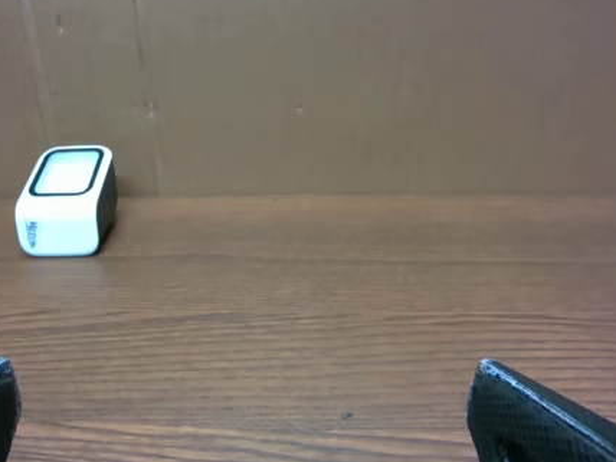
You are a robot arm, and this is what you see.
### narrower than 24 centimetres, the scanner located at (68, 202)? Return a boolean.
true

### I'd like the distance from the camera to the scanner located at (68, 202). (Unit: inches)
19.6

